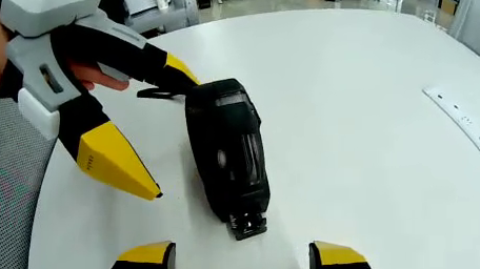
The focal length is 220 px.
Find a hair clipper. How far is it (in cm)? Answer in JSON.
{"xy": [228, 157], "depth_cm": 13.3}
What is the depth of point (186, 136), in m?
0.238
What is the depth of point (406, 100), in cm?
24.1
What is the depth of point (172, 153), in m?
0.223
